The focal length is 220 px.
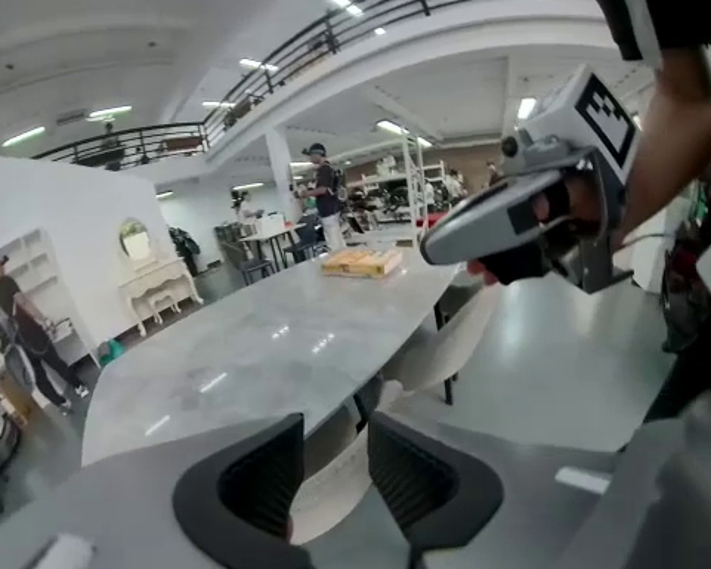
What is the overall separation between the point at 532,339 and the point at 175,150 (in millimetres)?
6463

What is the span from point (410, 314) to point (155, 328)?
330.8 centimetres

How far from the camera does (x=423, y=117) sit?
174.09 inches

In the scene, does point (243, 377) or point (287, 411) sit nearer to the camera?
point (287, 411)

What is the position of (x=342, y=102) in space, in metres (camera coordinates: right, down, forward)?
(-0.150, -2.909, 3.049)

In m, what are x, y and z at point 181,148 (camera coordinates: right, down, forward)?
(-3.687, -3.094, 3.639)

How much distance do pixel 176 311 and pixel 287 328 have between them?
10.790 ft

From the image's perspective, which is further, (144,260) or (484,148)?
(484,148)

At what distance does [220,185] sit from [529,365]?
6.184 m

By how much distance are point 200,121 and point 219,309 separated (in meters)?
5.747

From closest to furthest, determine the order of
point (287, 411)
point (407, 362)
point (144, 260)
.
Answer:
point (287, 411) < point (407, 362) < point (144, 260)

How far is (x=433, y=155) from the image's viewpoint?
5726 mm

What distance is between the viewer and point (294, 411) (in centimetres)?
27.7

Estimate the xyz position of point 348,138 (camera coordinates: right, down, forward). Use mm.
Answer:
(-117, -3468, 4813)

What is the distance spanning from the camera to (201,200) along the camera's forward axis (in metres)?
4.240

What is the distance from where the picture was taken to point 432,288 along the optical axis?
0.583 m

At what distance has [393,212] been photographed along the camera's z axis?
284.7cm

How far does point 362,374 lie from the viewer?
33.5 cm

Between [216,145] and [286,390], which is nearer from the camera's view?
[286,390]

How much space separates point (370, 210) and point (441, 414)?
2673 mm

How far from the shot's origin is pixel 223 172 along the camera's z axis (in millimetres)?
4578

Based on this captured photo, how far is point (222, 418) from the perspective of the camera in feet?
0.871

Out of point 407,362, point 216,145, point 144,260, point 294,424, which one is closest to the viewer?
point 294,424
